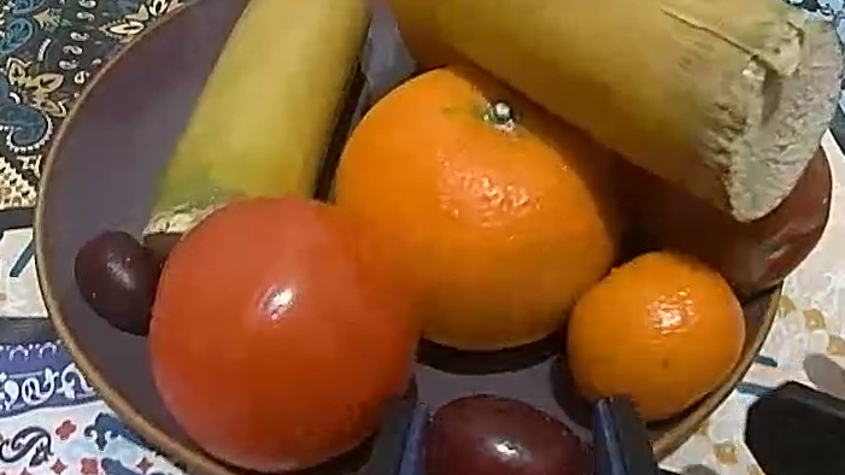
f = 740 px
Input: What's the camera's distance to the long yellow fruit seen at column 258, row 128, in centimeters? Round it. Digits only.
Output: 16
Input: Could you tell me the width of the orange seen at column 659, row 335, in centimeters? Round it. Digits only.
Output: 3
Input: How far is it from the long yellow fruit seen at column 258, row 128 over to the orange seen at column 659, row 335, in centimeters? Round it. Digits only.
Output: 10
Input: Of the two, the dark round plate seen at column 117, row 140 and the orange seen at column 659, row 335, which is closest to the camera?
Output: orange
